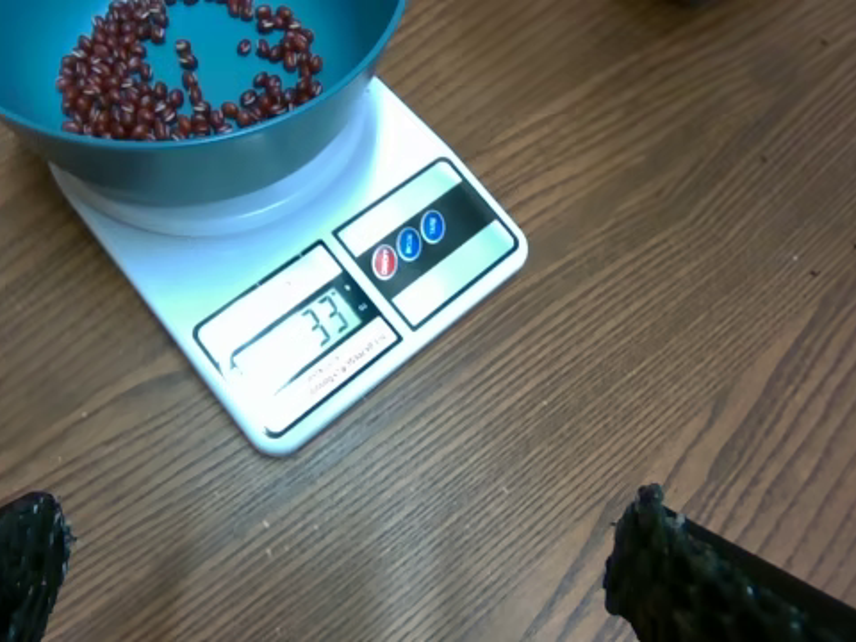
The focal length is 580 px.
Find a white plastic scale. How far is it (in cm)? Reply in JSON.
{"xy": [298, 304], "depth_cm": 24.0}
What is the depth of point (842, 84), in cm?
33.2
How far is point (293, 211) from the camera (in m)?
0.25
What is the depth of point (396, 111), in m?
0.27
